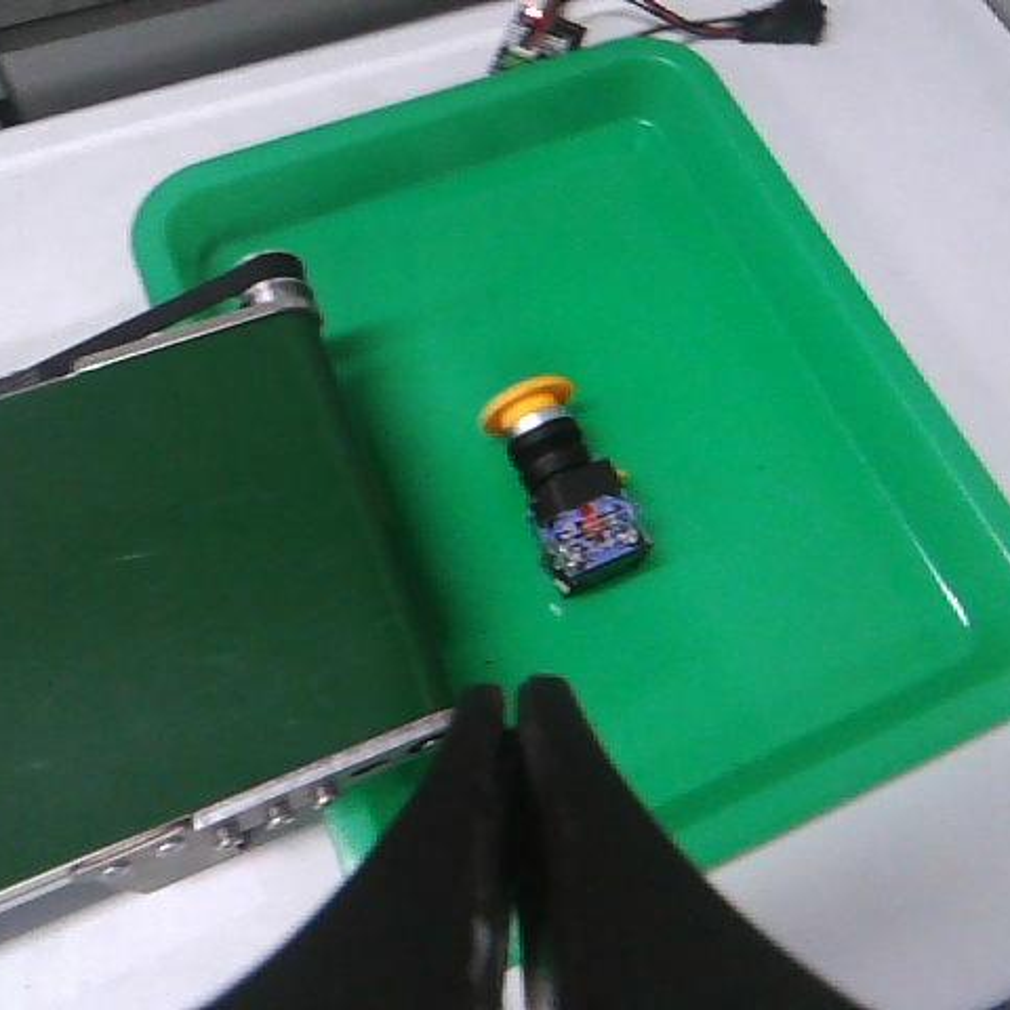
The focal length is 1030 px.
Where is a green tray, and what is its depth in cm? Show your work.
Pixel: (844, 604)
Edges: (383, 109), (849, 795)
Size in the image = √((849 - 383)² + (795 - 109)²) = 829 px
True size ≈ 32.2 cm
Depth = focal length × true size / size in the image = 1030 × 32.2 / 829 = 40.0 cm
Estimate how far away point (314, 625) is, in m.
0.306
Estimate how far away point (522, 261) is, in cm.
44.7
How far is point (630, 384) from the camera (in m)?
0.424
